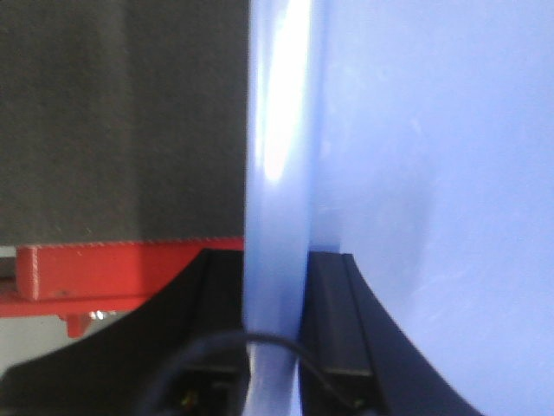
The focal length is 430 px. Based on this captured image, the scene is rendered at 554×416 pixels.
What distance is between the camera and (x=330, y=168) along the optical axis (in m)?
0.133

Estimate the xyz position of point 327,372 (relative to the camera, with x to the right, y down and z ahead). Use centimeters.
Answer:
(1.0, 3.0, 7.1)

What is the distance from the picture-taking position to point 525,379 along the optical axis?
159 mm

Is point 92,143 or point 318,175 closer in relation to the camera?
point 318,175

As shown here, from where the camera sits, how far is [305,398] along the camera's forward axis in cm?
8.7

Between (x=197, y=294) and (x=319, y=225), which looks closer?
(x=197, y=294)

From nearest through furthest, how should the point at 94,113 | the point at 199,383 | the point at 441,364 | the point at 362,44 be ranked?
the point at 199,383 → the point at 362,44 → the point at 441,364 → the point at 94,113

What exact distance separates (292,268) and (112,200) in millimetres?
153

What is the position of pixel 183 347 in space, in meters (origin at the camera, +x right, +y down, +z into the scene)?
(-0.014, 0.026, 0.071)

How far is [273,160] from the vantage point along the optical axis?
92 millimetres

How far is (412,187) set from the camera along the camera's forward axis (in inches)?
5.33

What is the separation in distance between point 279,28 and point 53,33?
0.179 m

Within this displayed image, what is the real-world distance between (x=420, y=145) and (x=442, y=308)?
0.058 meters

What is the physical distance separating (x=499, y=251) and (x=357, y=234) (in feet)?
0.168

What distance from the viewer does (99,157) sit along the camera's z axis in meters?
0.220

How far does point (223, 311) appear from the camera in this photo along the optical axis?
85 millimetres

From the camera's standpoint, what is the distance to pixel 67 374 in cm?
6.1

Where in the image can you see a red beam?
(113,269)
